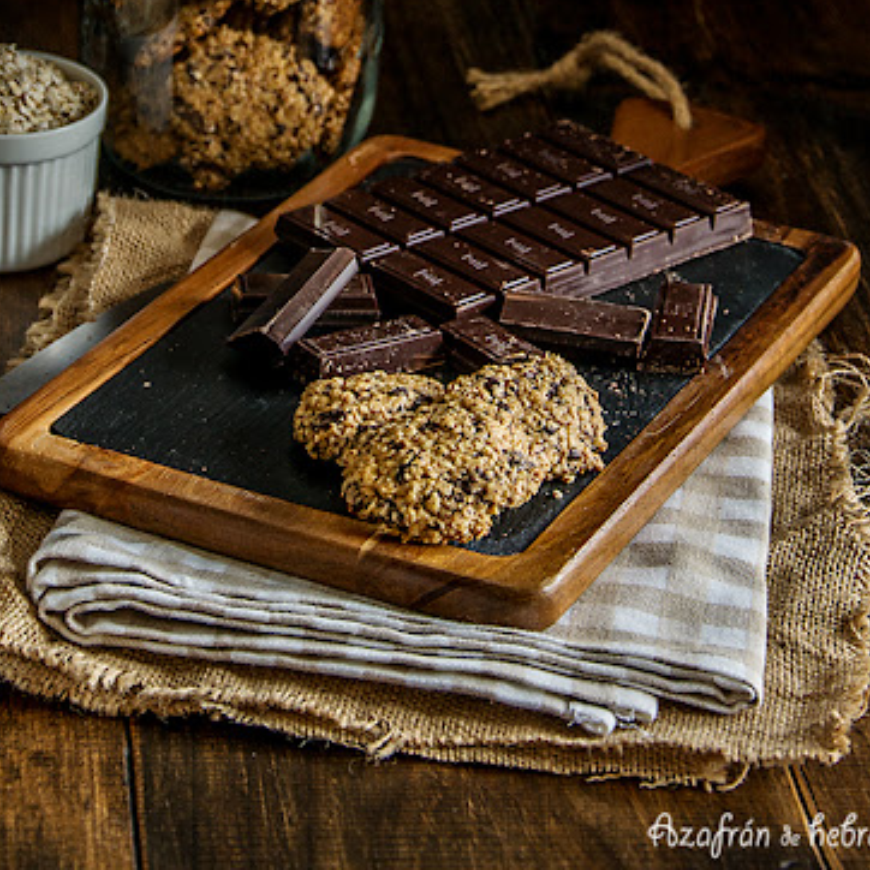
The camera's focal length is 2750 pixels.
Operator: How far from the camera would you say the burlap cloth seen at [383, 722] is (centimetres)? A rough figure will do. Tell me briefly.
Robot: Its depth is about 73 centimeters.
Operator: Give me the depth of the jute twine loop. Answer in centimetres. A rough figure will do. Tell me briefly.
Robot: Around 107 centimeters.
